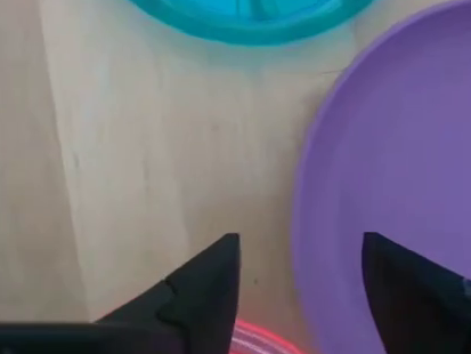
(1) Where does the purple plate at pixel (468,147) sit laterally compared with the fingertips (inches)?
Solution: Right: 3.2 inches.
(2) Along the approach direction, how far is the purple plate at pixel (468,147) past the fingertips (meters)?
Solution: Approximately 0.063 meters.
